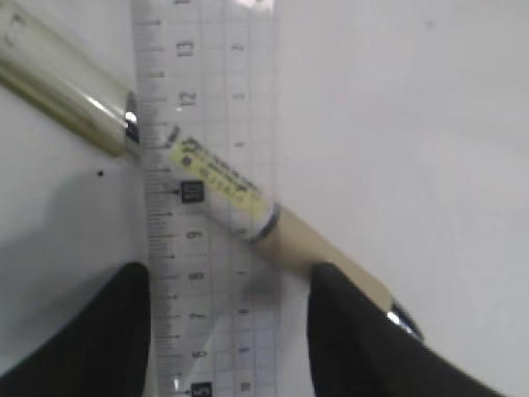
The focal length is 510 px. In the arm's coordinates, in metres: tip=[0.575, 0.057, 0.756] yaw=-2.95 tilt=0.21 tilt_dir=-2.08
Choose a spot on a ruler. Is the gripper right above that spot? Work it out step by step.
Ruler: pixel (206, 23)
Where the gripper would land: (226, 302)
Offset right in the picture ≈ -0.006 m
Offset up in the picture ≈ 0.062 m
Picture right, in the arm's axes = (cos(yaw), sin(yaw)) = (cos(-2.95), sin(-2.95)) = (-0.982, -0.190)
Picture up, in the arm's axes = (-sin(yaw), cos(yaw)) = (0.190, -0.982)
Move = offset right · picture right + offset up · picture up = -0.006 · (-0.982, -0.190) + 0.062 · (0.190, -0.982) = (0.018, -0.060) m
Target = tip + move = (0.575, 0.057) + (0.018, -0.060) = (0.593, -0.003) m
Length of the move = √(0.018² + (-0.060)²) = 0.063 m
Lined up (within 0.02 m)? 0.063 ≥ 0.02, so no
